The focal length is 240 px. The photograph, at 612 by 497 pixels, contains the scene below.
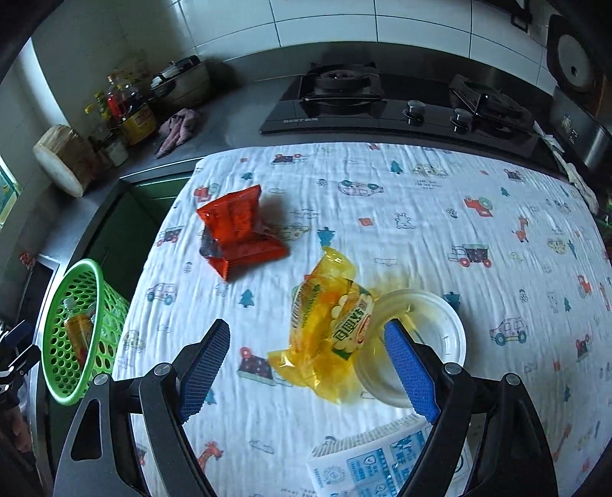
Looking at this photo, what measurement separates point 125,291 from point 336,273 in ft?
2.265

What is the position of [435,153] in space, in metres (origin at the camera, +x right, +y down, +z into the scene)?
(0.199, -0.162, 0.293)

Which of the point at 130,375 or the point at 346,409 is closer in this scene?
the point at 346,409

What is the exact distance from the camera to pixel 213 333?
0.312 feet

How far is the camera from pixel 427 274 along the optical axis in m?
0.204

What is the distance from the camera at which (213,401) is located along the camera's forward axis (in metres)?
0.174

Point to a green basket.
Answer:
(57,367)

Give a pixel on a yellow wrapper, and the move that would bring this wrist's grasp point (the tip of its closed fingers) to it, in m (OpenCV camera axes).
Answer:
[328,328], offset (0.013, 0.006, 0.013)

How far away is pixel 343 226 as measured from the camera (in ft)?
0.810

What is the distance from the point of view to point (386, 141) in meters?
0.336

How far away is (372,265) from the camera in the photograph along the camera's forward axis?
0.218m

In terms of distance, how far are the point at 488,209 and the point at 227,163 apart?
392 millimetres

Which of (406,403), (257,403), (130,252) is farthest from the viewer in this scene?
(130,252)

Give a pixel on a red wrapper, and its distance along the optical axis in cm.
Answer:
(240, 237), 22.3 cm

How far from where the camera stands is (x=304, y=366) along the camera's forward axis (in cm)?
14.9

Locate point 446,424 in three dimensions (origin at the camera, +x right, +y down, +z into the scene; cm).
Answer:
(4.0, 4.7, 4.5)

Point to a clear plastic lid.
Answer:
(432, 337)

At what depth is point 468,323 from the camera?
171mm

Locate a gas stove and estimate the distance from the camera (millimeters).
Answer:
[397, 103], 424 millimeters

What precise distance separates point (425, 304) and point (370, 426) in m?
0.111

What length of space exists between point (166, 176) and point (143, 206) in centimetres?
20.4

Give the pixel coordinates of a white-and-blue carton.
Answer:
(382, 462)
